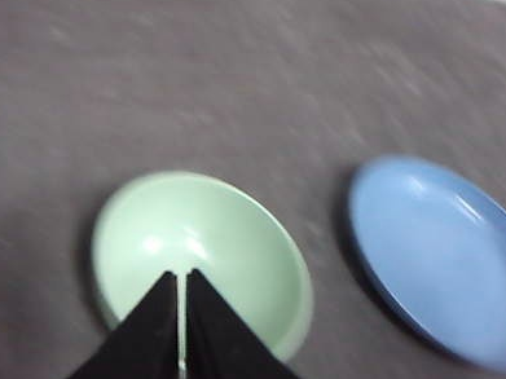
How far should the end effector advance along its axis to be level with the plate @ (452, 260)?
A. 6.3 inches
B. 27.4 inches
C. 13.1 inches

C

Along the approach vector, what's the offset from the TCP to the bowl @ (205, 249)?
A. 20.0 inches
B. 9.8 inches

B

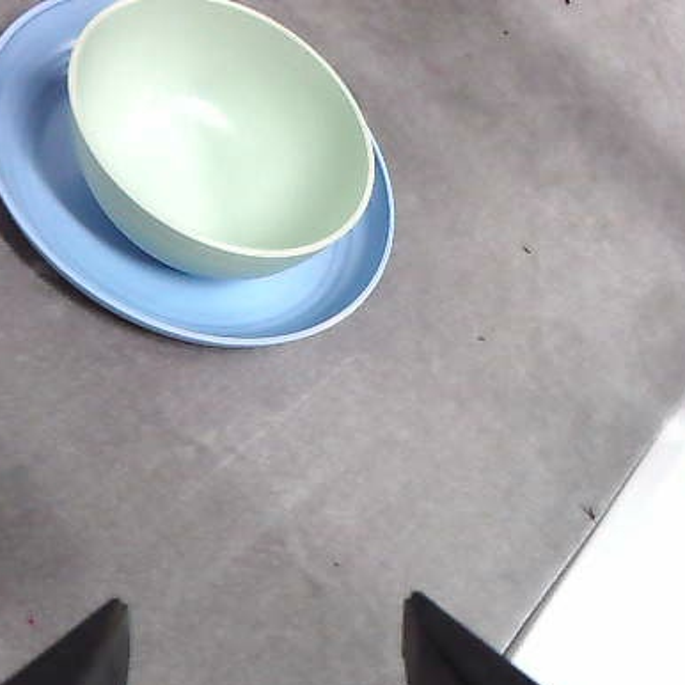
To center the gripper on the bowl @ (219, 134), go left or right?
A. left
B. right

A

